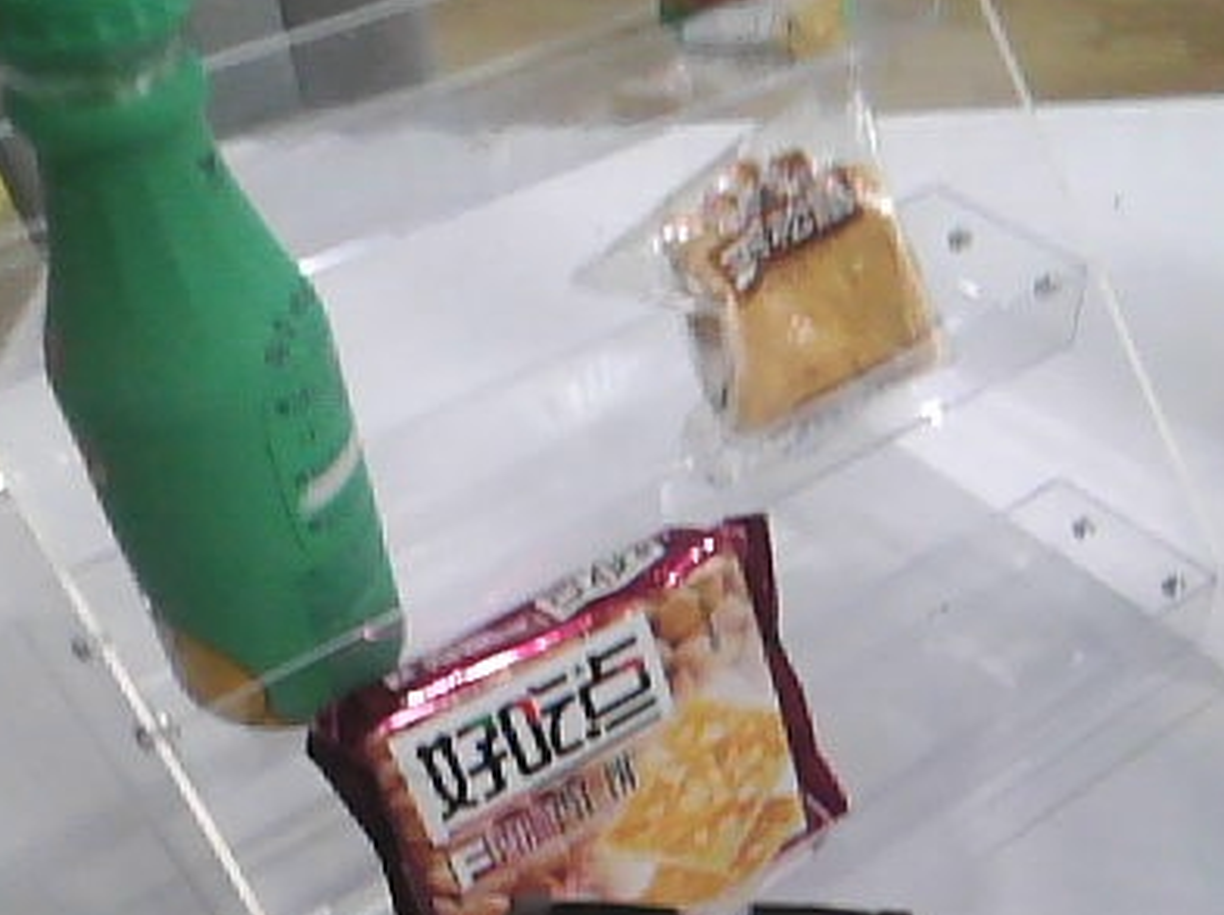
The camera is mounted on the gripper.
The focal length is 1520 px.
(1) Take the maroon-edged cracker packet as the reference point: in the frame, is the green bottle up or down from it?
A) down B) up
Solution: B
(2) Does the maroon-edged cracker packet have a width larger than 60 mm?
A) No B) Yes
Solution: B
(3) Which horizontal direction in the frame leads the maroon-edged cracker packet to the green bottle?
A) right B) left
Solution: B
